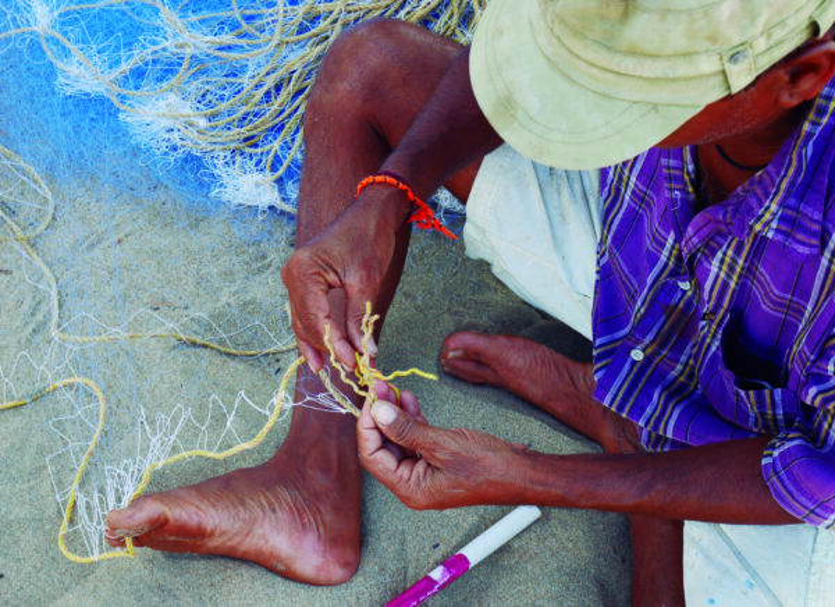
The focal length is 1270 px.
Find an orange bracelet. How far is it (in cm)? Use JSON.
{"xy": [418, 203], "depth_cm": 99.0}
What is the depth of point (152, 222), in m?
1.23
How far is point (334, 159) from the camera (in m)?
1.05
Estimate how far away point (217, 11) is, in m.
1.41
